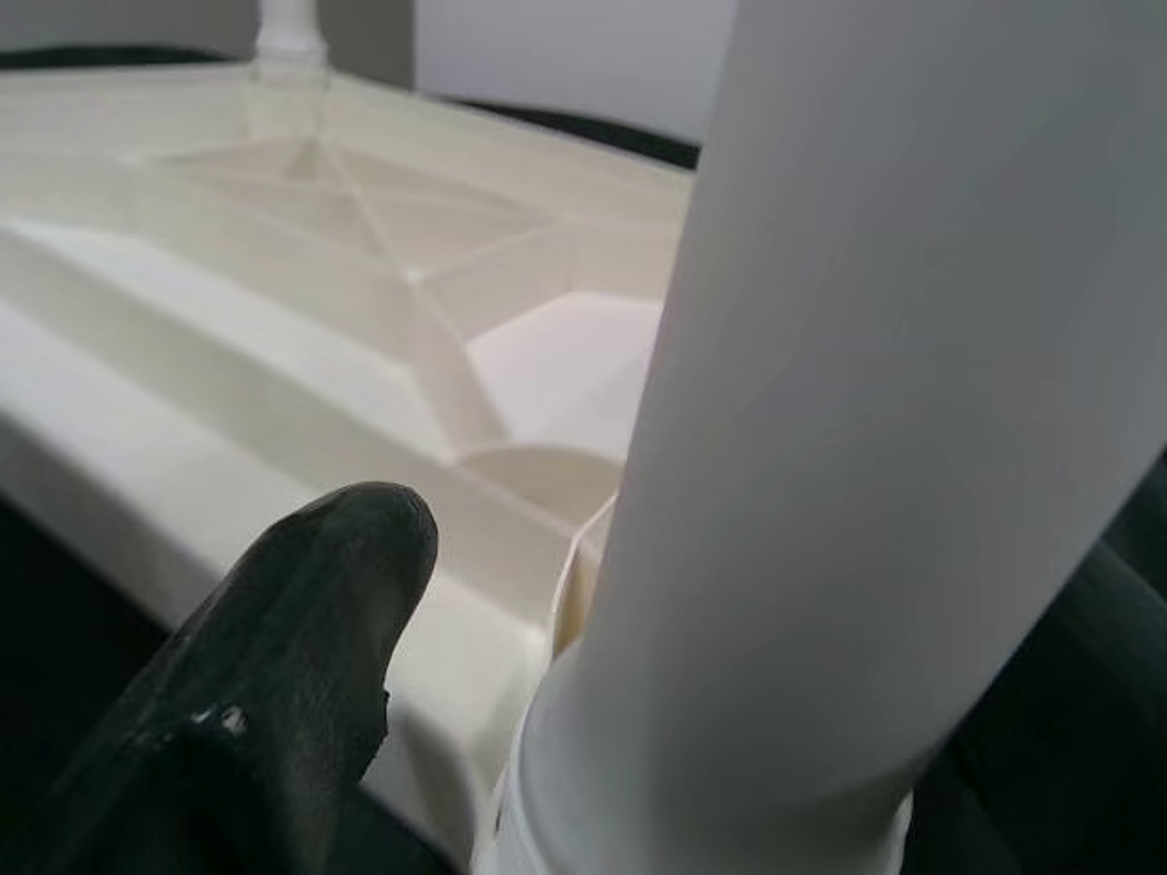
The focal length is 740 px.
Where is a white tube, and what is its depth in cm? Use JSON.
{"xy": [772, 710], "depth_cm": 6.0}
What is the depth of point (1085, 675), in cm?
6.0
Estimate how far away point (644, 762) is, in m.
0.069
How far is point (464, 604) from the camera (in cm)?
14.0
